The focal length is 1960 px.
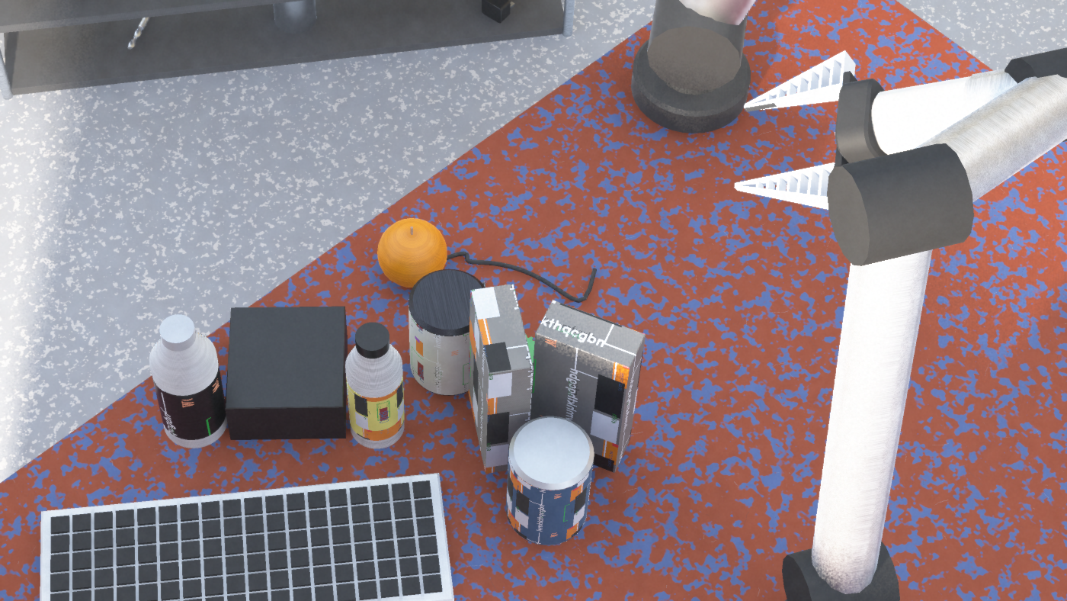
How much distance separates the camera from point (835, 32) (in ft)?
7.005

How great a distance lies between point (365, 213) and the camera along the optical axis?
2860 mm

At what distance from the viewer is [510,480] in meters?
1.716

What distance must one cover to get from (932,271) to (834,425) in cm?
54.6

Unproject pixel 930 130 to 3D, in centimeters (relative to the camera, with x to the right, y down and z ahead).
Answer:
(30.3, -13.0, 149.6)

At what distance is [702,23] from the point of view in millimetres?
1930

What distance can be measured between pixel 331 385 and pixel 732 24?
1.782 feet

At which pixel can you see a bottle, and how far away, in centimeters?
(375, 388), 173.1 centimeters

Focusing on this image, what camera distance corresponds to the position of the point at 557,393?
5.718ft

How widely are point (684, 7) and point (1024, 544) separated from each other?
0.615 metres

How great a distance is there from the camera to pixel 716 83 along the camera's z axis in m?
1.988

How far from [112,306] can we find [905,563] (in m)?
1.369

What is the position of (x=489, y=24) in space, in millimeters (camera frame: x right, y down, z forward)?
(-68, -432, 3060)

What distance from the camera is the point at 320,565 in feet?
5.682

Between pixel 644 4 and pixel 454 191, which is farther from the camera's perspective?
pixel 644 4

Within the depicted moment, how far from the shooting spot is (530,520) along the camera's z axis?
173.2 centimetres

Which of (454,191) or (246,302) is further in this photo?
(246,302)

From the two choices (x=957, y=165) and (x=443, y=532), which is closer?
(x=957, y=165)
